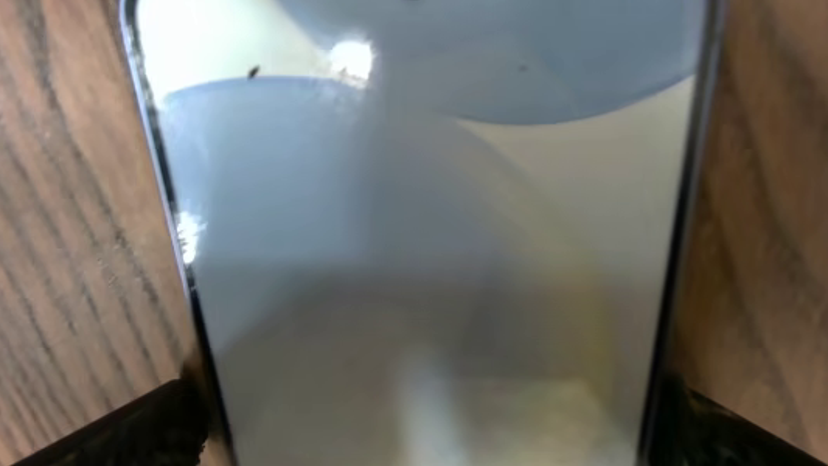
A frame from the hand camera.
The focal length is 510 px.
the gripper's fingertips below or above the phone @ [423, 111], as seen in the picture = below
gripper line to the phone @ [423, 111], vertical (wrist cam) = 5.6 cm up
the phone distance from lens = 7.0 cm
